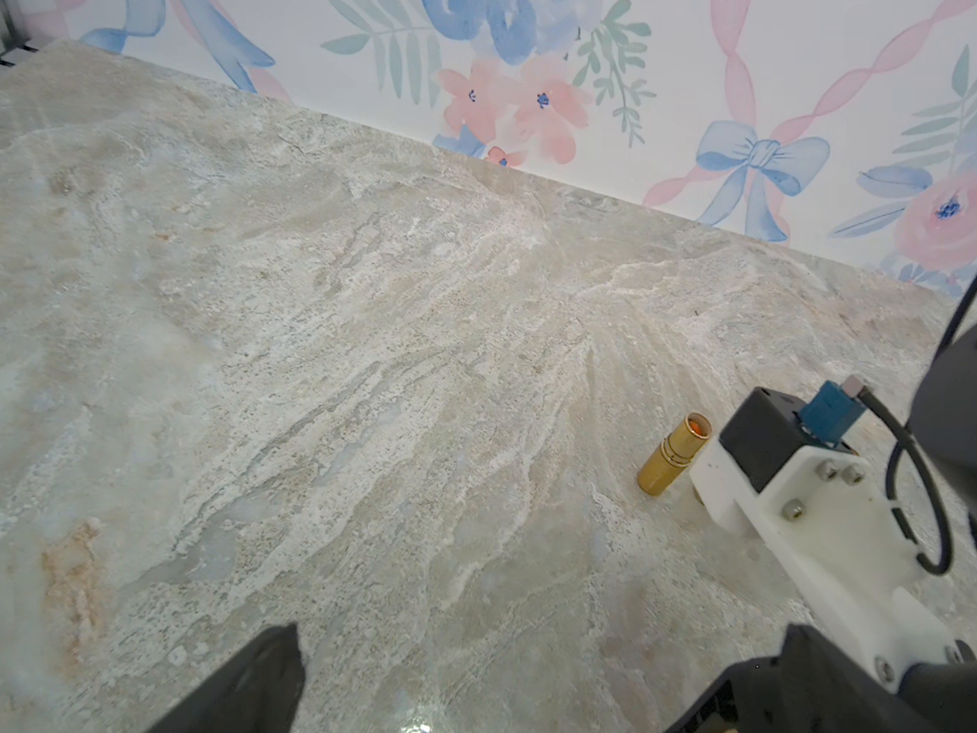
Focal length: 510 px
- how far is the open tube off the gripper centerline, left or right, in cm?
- right: 7.4 centimetres
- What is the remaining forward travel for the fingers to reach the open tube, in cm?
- 16.8 centimetres
